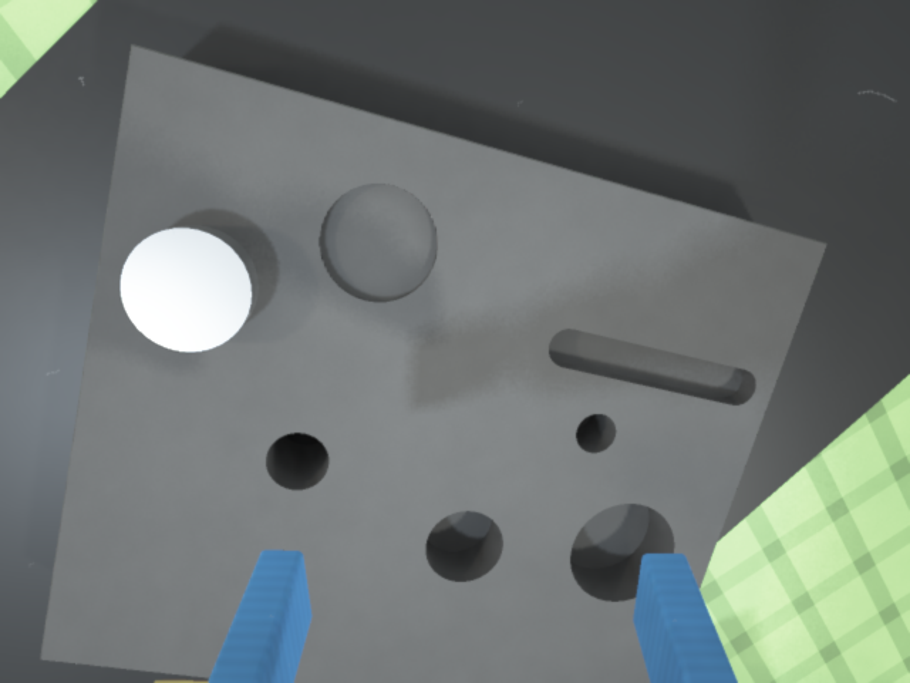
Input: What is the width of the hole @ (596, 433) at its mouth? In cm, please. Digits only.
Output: 1.4
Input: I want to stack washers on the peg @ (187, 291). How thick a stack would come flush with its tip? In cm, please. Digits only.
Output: 1.3
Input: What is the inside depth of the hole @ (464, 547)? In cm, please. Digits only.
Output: 2.0
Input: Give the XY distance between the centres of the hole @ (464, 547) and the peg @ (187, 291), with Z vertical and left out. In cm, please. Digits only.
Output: 12.1
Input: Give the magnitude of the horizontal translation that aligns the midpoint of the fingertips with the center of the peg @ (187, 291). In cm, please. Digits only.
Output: 8.6
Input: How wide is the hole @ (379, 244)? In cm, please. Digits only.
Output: 3.5
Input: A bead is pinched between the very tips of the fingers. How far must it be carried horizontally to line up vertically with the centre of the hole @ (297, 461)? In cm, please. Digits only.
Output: 4.3
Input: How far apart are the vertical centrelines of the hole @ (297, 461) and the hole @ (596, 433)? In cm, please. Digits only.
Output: 9.9
